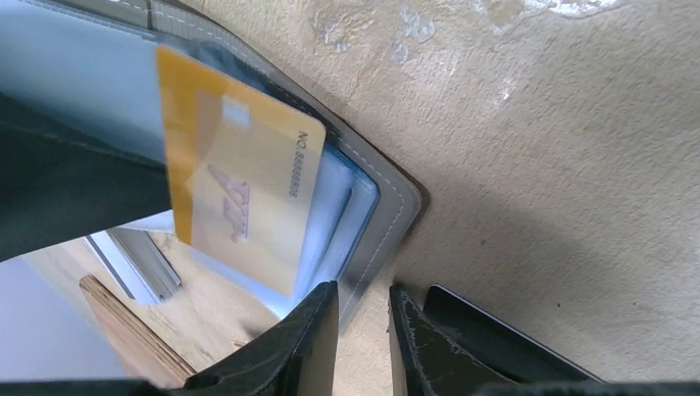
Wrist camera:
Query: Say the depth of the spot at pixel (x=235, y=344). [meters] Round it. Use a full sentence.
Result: Seen from the camera, the spot at pixel (x=235, y=344) lies at a depth of 0.27 meters.
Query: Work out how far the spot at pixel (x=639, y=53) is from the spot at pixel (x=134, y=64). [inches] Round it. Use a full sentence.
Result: A string stretched from the spot at pixel (x=639, y=53) to the spot at pixel (x=134, y=64) would measure 5 inches.
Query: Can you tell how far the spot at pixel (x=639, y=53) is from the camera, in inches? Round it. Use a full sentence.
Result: The spot at pixel (x=639, y=53) has a depth from the camera of 3 inches.
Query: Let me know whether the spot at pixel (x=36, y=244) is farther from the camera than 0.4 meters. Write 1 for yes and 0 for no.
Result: 0
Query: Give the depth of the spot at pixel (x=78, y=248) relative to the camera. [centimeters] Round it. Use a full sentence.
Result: Relative to the camera, the spot at pixel (x=78, y=248) sits at a depth of 43 centimeters.
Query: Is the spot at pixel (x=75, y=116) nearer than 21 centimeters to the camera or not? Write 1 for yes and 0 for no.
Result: 1
